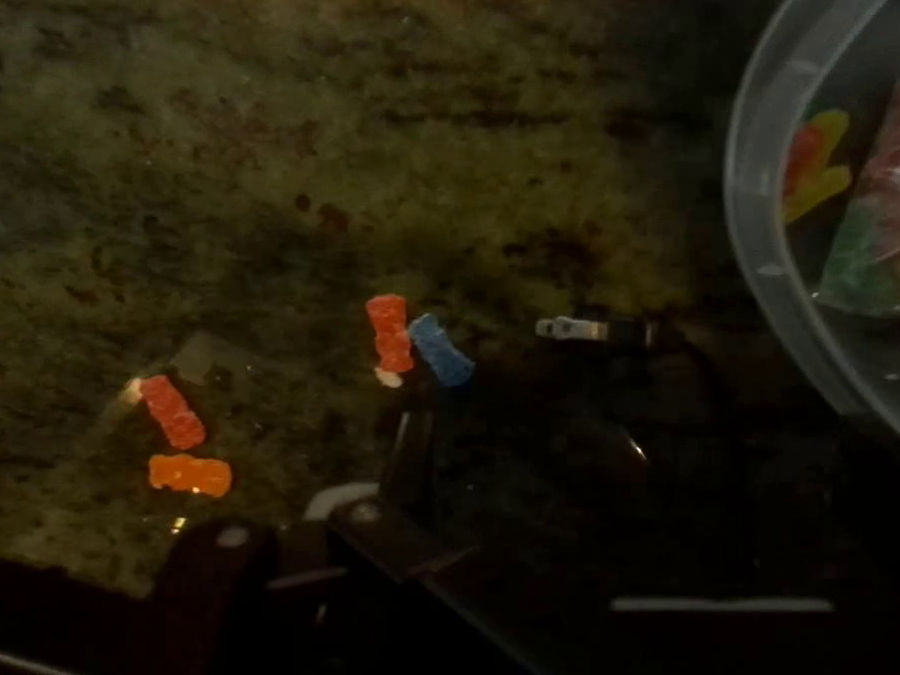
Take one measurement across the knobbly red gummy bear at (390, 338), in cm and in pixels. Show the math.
True size: about 2.9 cm
Edge pixels: (384, 294), (395, 373)
Size in pixels = sqrt((395 - 384)^2 + (373 - 294)^2) = 80 px
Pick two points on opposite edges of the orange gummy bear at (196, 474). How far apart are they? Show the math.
True size: about 3.0 cm
Edge pixels: (149, 468), (232, 480)
Size in pixels = sqrt((232 - 149)^2 + (480 - 468)^2) = 84 px
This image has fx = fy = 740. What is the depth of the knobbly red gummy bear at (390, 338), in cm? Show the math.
Distance = focal length * true size / size in pixels = 740 * 2.9 / 80 = 26.8 cm
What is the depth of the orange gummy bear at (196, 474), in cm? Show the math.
Distance = focal length * true size / size in pixels = 740 * 3.0 / 84 = 26.4 cm
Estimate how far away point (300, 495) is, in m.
0.287
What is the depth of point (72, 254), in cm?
24.9
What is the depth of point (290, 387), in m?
0.272
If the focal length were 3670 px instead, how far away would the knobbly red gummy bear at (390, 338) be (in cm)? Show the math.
Distance = focal length * true size / size in pixels = 3670 * 2.9 / 80 = 133.0 cm
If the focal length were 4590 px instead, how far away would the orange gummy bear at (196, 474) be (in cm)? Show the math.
Distance = focal length * true size / size in pixels = 4590 * 3.0 / 84 = 163.9 cm
